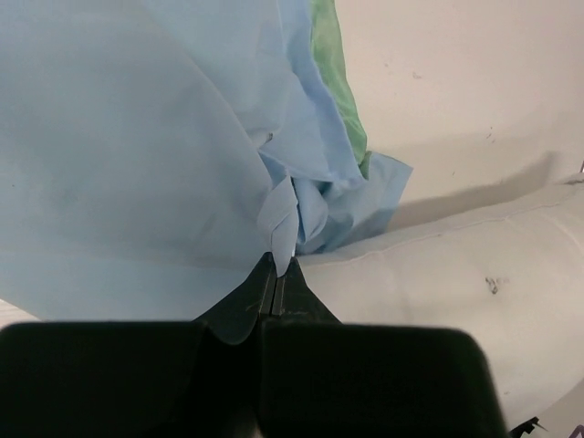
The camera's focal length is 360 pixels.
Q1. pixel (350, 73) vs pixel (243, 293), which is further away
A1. pixel (350, 73)

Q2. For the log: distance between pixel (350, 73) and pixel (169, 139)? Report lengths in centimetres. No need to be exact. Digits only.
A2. 20

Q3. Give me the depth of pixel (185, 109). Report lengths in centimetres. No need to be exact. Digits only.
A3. 28

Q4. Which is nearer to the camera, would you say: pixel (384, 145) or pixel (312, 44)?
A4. pixel (312, 44)

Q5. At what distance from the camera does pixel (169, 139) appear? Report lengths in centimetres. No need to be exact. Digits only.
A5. 28

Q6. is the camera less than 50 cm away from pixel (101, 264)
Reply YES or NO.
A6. YES

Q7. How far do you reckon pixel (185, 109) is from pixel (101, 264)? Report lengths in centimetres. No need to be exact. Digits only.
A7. 15

